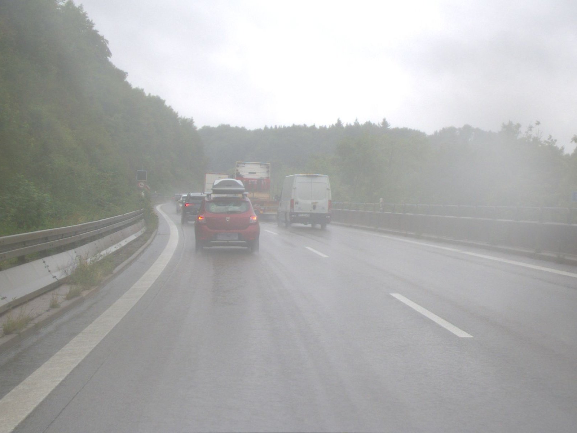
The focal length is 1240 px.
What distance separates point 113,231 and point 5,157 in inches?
253

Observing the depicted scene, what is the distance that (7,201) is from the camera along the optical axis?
29632 mm

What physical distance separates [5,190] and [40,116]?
20.0 meters

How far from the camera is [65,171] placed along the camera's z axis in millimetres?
41797

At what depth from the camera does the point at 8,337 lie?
488 inches

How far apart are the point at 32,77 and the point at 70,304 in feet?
136

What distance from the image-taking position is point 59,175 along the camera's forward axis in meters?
41.7

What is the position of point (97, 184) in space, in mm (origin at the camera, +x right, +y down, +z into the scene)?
(-7657, -1267, 49511)

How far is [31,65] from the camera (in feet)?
188

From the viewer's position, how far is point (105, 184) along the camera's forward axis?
173 feet

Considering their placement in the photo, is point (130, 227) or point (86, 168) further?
point (86, 168)

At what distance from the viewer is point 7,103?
141 feet

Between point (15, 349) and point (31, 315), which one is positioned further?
point (31, 315)

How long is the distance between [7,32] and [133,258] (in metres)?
32.5

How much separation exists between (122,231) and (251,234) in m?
3.29

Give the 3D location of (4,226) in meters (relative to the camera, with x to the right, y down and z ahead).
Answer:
(-5.86, 0.20, 25.46)

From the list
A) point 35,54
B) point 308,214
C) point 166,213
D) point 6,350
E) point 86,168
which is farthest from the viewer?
point 35,54

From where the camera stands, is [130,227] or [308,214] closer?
[130,227]

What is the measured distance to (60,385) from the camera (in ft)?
32.7

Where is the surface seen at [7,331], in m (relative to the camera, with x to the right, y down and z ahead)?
(-2.90, 1.18, 12.73)

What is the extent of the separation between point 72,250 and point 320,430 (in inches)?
560

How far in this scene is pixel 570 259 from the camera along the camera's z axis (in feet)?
91.8

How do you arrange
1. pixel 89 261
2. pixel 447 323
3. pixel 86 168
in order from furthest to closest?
pixel 86 168
pixel 89 261
pixel 447 323
